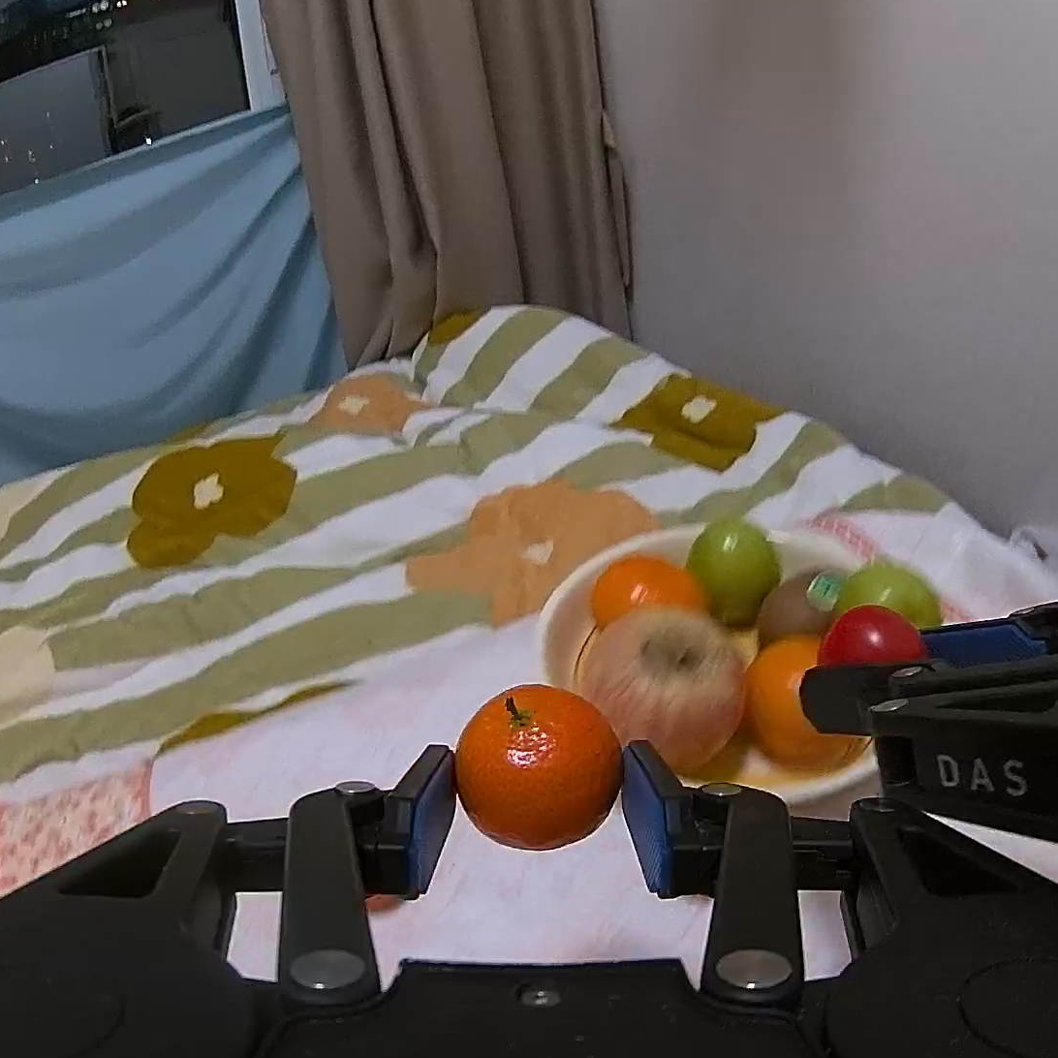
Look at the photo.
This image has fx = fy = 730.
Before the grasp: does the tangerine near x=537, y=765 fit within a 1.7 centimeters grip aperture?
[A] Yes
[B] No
B
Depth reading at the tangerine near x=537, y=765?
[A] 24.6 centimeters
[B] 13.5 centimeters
B
